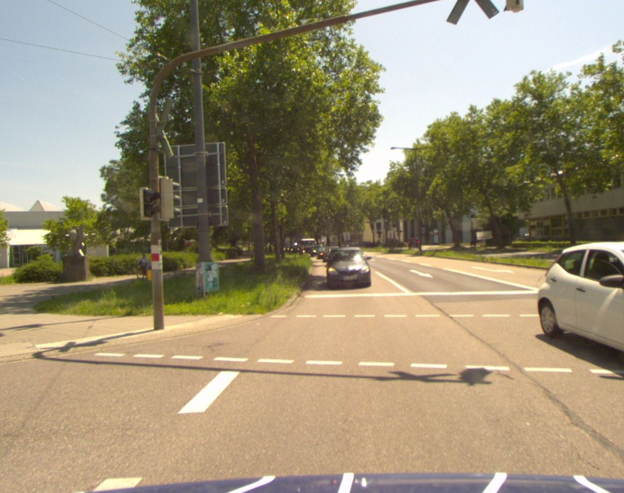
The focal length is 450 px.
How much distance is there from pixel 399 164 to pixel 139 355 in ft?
187

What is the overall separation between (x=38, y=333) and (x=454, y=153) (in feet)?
147

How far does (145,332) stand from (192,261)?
28.9m

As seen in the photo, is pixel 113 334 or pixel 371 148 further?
pixel 371 148

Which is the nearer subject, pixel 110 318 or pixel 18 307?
pixel 110 318

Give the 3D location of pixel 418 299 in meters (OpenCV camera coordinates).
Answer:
(3.24, 1.59, 13.13)

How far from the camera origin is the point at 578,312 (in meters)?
5.67

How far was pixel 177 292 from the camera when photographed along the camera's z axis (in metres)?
17.0

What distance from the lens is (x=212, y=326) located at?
1040 cm

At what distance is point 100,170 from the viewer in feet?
146

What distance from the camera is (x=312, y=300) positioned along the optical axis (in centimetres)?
1433

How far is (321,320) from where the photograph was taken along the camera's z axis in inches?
409

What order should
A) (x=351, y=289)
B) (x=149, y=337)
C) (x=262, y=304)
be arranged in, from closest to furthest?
(x=149, y=337) < (x=262, y=304) < (x=351, y=289)

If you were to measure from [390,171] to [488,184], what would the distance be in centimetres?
1813

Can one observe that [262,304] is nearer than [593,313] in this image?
No

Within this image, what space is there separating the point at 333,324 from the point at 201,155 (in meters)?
7.25

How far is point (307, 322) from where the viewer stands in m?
10.2

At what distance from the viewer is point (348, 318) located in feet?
34.8

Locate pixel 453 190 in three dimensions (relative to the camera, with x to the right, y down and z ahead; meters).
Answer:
(14.33, -5.61, 43.89)

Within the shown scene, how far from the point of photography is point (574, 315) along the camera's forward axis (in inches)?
227

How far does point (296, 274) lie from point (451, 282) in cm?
763

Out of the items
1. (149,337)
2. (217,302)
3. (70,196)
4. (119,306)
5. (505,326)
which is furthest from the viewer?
(70,196)

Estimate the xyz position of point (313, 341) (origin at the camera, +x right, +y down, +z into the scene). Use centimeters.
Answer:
(9, 169, 804)
